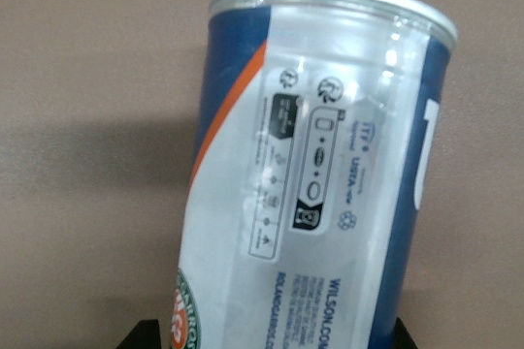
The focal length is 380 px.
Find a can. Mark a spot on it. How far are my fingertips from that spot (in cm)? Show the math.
Where the fingertips would meet: pixel (271, 325), depth ≈ 16.4 cm
Can: pixel (325, 68), depth ≈ 9.3 cm
Ahead = object depth − fingertip depth = 9.3 − 16.4 = -7.1 cm
Right of the fingertips ≈ 1.8 cm
Down from the fingertips ≈ -9.0 cm
Total distance = √(ahead² + right² + down²) = √((-7.1)² + 1.8² + (-9.0)²) = 11.6 cm
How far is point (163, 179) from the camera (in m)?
0.158
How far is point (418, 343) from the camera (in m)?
0.171
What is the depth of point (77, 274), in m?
0.163
